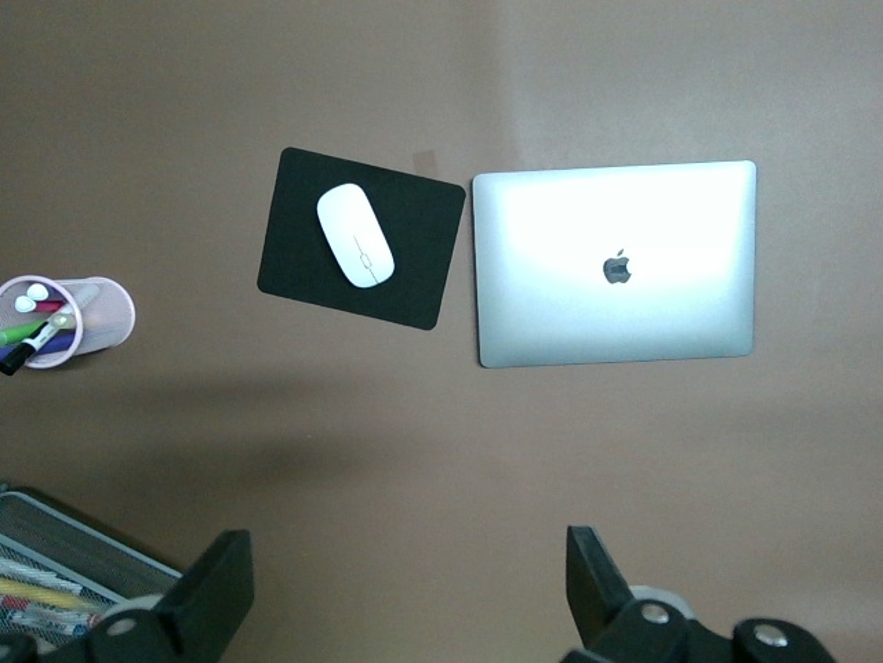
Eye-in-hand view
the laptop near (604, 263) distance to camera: 581 mm
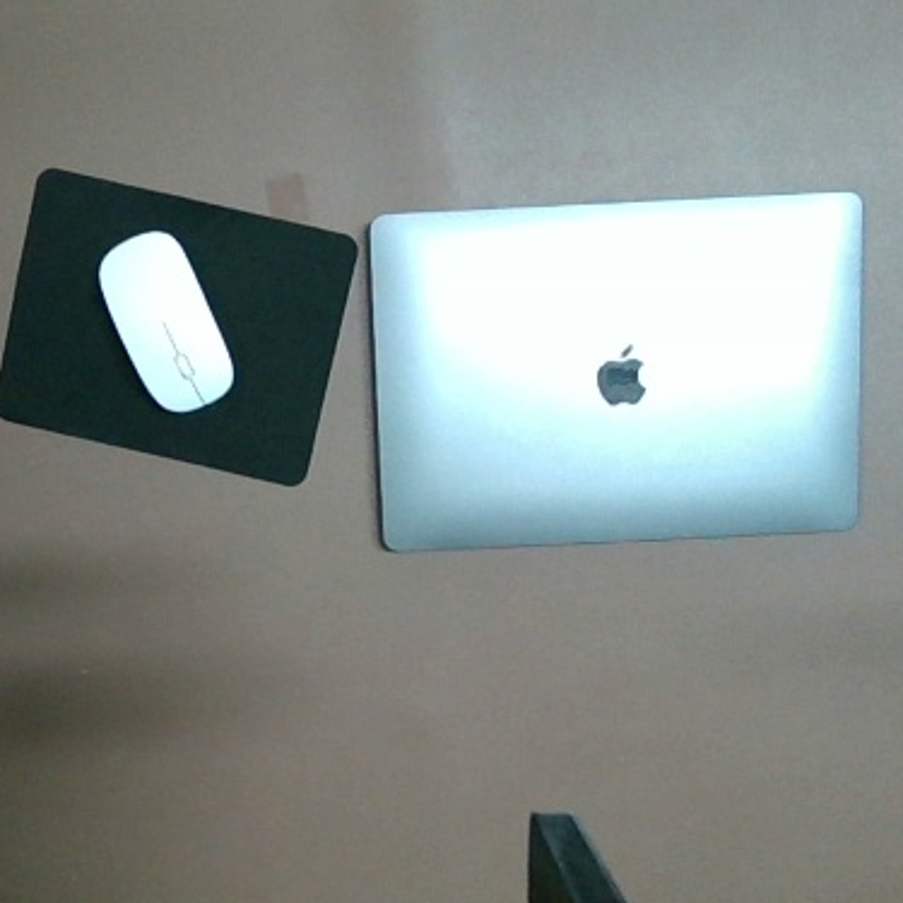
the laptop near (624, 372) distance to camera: 583 mm
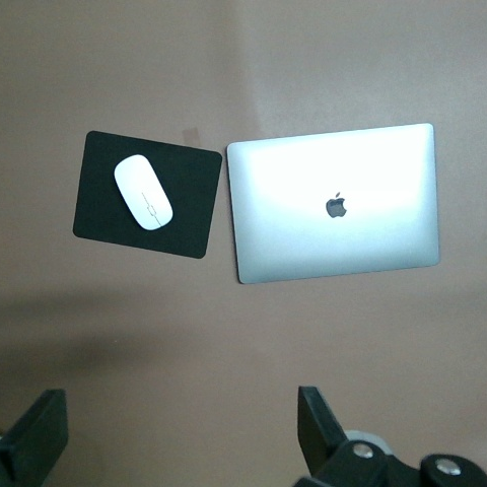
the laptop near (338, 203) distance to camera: 582 mm
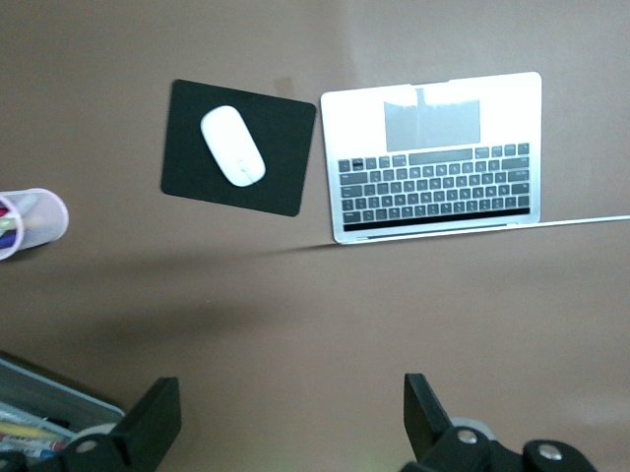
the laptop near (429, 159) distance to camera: 538 mm
